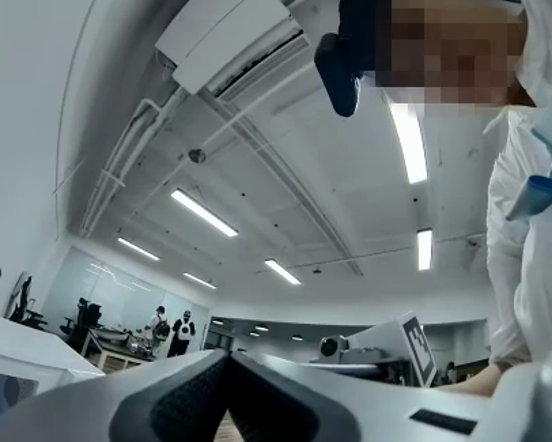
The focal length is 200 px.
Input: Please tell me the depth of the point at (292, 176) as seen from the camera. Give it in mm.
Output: roughly 2910 millimeters
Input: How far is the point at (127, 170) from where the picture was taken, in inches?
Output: roughly 87.9 inches
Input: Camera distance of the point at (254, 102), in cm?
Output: roughly 175.6 centimeters
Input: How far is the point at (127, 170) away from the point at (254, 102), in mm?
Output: roughly 1825 millimeters
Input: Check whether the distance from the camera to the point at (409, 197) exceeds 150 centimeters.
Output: yes
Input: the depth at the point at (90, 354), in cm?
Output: roughly 181.4 centimeters
